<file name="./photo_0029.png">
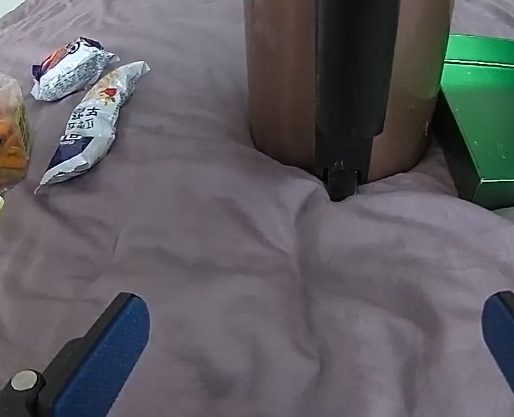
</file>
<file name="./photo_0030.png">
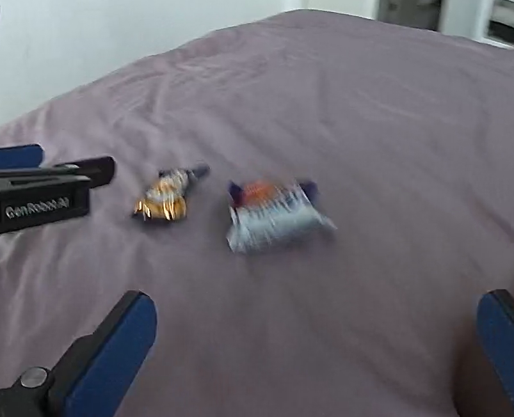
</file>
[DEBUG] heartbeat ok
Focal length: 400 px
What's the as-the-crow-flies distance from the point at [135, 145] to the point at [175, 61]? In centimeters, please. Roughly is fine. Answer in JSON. {"value_cm": 31}
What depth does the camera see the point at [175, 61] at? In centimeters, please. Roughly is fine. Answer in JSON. {"value_cm": 68}
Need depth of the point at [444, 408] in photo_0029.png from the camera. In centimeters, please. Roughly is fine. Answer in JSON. {"value_cm": 12}
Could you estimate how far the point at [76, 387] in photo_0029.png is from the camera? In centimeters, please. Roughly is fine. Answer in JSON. {"value_cm": 7}
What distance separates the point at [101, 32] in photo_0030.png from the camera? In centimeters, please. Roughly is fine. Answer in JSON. {"value_cm": 114}
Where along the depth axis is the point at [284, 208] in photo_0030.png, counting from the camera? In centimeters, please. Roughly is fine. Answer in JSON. {"value_cm": 32}
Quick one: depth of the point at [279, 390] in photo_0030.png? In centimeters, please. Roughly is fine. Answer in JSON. {"value_cm": 23}
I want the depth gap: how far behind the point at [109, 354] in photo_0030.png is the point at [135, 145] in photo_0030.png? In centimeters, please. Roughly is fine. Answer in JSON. {"value_cm": 36}
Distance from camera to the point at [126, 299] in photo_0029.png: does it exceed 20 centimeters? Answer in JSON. {"value": false}
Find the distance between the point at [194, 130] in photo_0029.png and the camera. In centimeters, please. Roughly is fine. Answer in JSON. {"value_cm": 27}
